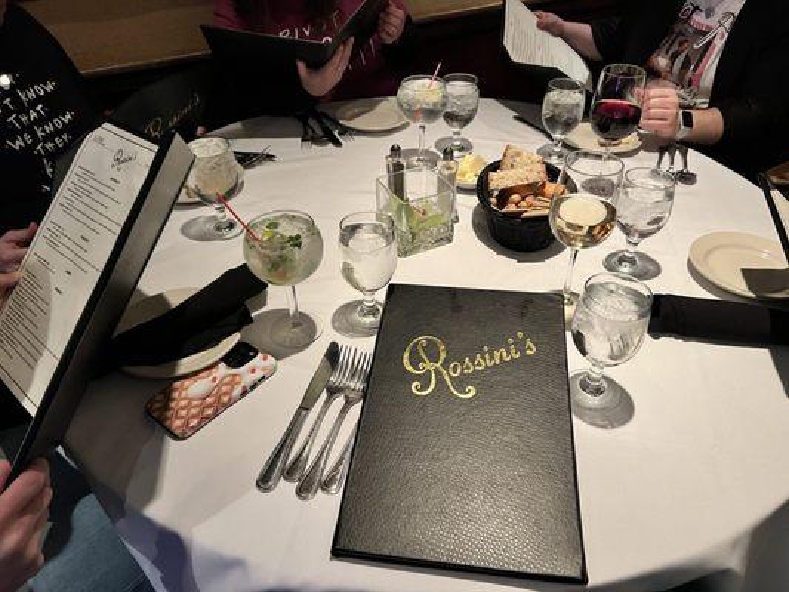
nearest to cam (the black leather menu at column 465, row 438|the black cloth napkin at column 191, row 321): black leather menu
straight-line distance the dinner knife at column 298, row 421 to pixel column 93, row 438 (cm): 23.5
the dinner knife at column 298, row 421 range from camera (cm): 84.8
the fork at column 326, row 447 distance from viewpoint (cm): 82.2
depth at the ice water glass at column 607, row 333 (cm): 82.4
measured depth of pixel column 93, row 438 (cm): 85.2
